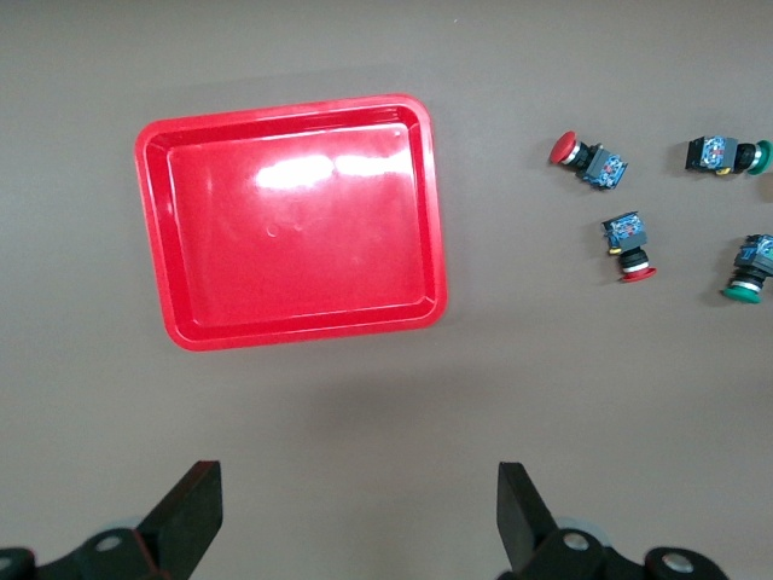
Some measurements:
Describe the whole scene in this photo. A red rectangular tray sits on a plain grey surface, with small push-button switches scattered to its right, two with red caps and two with green caps. Two black gripper fingers reach in from the bottom edge of the view.
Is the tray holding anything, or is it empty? It is empty
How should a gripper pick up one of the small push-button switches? Grip it gently across the sides of its boxy body, without pressing on the coloured cap.
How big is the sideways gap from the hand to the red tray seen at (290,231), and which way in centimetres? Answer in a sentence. It comes to 10.9 cm left.
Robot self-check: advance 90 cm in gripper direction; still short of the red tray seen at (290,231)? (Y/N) N
